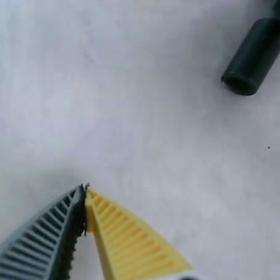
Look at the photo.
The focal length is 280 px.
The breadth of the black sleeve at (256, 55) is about 0.7 inches.
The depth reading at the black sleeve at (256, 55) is 5.1 inches.
